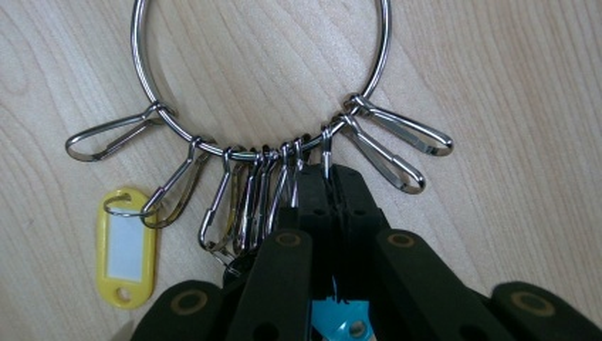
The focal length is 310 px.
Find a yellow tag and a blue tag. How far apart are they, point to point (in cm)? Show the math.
Yellow tag: at (127, 249), depth: about 11.3 cm
Blue tag: at (338, 318), depth: about 9.7 cm
Difference in the image plane: about 7.8 cm
Depth difference = 11.3 - 9.7 = 1.6 cm
Distance = sqrt(difference in the image plane^2 + depth difference^2) = sqrt(7.8^2 + 1.6^2) = 8.0 cm
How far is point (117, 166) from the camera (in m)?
0.111
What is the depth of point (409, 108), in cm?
10.8
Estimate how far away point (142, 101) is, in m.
0.108
